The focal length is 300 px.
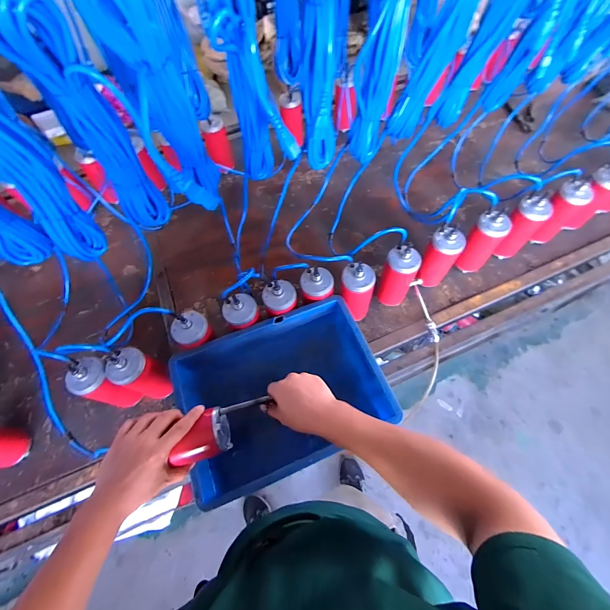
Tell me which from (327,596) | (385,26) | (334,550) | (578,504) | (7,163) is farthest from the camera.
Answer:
(578,504)

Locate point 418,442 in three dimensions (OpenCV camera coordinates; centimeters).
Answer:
(13.9, 16.8, 36.4)

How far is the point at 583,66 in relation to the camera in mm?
702

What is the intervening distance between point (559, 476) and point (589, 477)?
0.145 m

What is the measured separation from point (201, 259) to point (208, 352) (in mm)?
550

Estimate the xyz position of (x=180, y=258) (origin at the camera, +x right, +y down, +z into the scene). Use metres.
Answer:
(-0.421, -0.157, 1.006)

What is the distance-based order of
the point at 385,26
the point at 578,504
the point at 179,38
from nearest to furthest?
the point at 385,26, the point at 179,38, the point at 578,504

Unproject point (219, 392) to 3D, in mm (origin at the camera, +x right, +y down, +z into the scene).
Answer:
(-194, 198, 669)

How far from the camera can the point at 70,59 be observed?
0.330m

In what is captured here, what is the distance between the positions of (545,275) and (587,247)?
0.677 feet

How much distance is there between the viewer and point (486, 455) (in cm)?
130.5

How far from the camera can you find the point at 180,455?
0.481m

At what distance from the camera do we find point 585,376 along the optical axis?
4.655ft

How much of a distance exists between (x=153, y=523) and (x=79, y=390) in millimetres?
926

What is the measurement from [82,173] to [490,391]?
1.856 metres

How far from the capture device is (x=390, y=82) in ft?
1.752

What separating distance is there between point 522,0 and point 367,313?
0.631 meters

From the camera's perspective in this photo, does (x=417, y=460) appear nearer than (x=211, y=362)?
Yes

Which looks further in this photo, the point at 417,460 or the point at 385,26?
the point at 385,26

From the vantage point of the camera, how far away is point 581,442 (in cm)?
131.1

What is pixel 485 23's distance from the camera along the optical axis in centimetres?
53.9

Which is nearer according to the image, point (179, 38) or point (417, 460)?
point (417, 460)

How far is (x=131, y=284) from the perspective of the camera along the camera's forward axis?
909 mm
